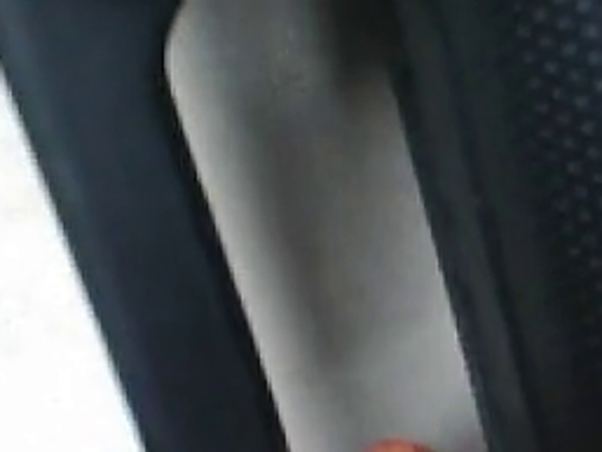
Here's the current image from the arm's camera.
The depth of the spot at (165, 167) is 9.6 cm.
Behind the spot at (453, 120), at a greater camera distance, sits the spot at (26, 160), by 3.6 cm.
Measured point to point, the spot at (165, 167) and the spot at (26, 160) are 4.9 cm apart.
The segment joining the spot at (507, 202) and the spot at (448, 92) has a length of 1.1 cm.
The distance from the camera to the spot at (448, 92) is 10.3 cm.
